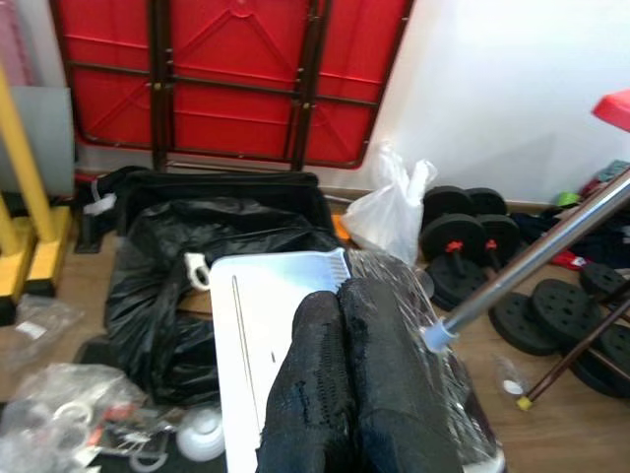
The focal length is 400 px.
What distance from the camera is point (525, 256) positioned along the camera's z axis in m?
0.368

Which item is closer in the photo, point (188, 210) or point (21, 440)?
point (21, 440)

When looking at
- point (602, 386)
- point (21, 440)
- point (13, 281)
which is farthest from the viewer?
point (602, 386)

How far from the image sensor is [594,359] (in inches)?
42.50

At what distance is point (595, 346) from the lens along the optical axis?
43.36 inches

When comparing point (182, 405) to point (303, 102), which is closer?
point (182, 405)

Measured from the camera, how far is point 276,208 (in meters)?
1.004

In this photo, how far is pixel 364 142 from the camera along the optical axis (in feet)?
4.075

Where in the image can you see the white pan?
(251,326)

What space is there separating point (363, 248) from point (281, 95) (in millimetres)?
519

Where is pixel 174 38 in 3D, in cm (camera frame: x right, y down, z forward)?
(-35.4, -48.8, 96.7)

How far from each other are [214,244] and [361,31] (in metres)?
0.666

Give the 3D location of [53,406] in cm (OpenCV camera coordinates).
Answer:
(-49.8, 30.8, 74.8)

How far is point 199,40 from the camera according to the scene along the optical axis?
981 mm

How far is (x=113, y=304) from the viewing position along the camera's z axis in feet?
2.359

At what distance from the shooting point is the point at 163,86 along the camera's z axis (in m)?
0.986

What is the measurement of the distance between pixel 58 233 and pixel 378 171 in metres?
0.921

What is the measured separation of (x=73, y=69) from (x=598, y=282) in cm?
169.4
